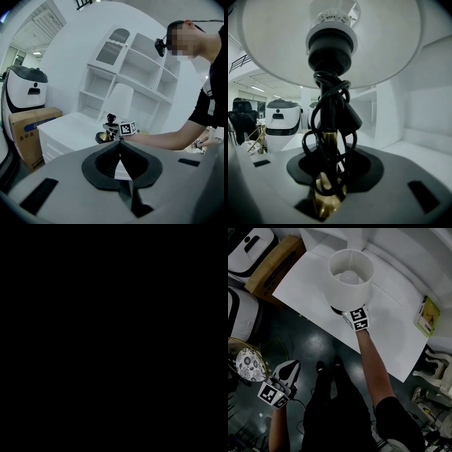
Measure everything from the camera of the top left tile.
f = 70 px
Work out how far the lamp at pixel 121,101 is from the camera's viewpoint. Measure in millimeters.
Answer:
335 millimetres.
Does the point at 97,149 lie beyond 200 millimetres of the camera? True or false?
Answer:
False.
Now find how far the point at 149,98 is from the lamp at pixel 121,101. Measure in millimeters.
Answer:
727 millimetres.
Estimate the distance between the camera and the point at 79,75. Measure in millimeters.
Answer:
795 millimetres.
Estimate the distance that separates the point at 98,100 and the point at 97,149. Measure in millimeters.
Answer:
810 millimetres.
